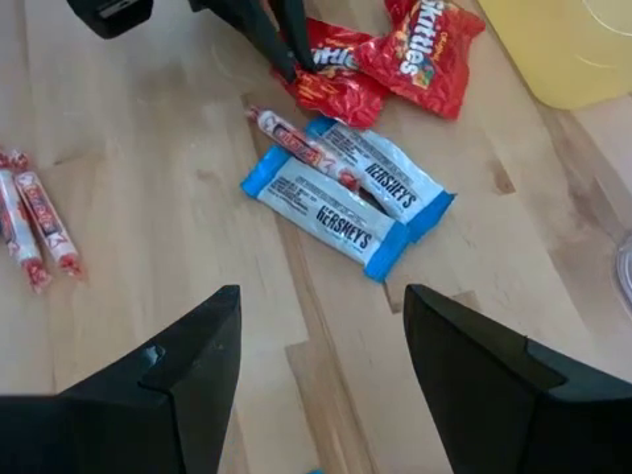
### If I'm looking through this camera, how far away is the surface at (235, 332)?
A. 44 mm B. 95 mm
B.

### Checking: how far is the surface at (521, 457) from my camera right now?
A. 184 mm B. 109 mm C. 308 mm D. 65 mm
D.

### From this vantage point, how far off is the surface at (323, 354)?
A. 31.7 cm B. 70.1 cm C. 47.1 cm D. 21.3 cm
D.

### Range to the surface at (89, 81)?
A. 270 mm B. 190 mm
A.

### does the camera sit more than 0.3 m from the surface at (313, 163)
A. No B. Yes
A.

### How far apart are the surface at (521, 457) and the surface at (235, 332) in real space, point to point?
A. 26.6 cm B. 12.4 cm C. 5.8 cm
C.

